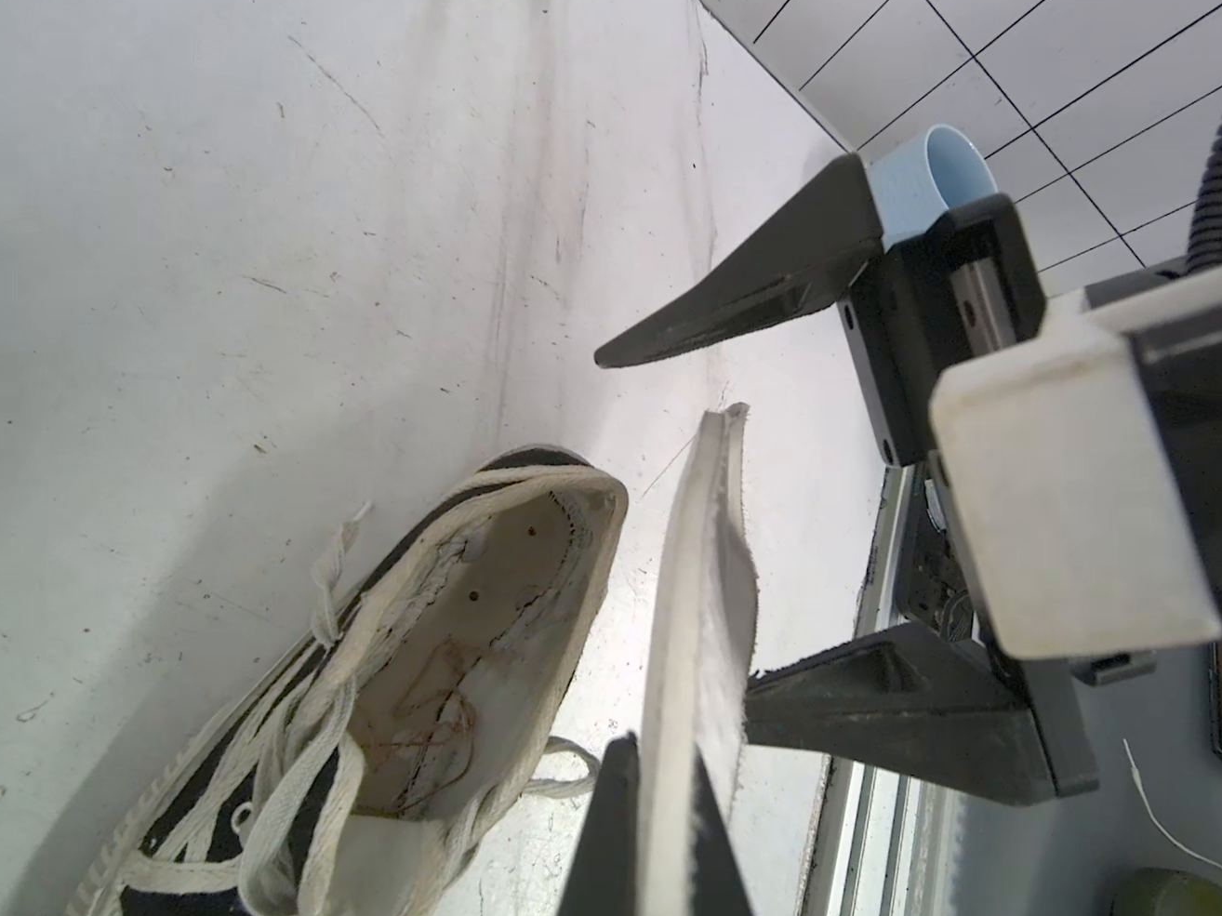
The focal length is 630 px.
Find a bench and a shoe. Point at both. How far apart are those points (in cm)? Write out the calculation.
Bench: pixel (109, 241), depth ~ 24.6 cm
Shoe: pixel (417, 685), depth ~ 24.7 cm
Offset in the image plane ~ 20.4 cm
Depth offset = 24.7 - 24.6 = 0.1 cm
Straight-line distance = sqrt(offset in the image plane**2 + depth offset**2) = sqrt(20.4**2 + 0.1**2) = 20.4 cm
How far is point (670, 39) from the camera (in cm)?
45.4
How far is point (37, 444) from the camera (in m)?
0.220
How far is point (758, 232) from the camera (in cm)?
14.8
